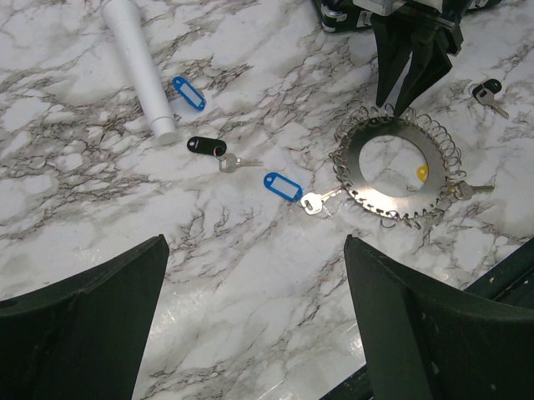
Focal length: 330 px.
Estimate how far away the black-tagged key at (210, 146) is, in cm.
41.5
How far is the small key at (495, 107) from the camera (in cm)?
42.9
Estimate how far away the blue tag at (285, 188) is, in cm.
38.6
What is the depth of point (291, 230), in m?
0.367
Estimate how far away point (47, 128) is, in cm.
39.5
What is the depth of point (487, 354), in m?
0.054
